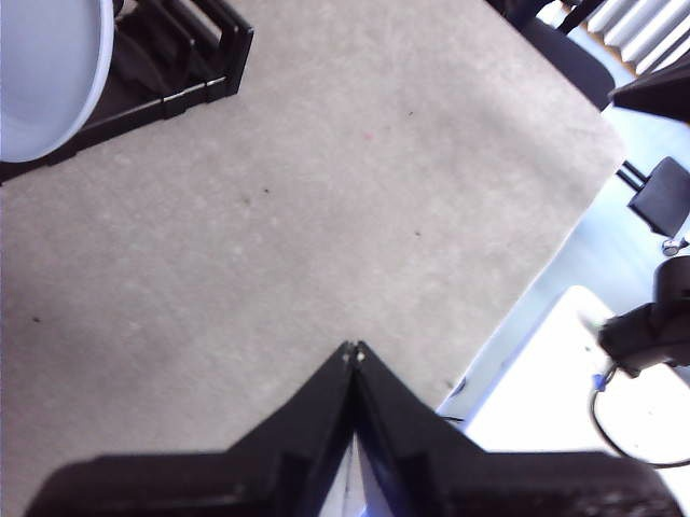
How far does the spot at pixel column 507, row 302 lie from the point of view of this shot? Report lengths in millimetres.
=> 523 mm
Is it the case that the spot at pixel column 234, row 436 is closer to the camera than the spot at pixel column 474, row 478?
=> no
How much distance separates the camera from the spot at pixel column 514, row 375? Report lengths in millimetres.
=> 482 mm
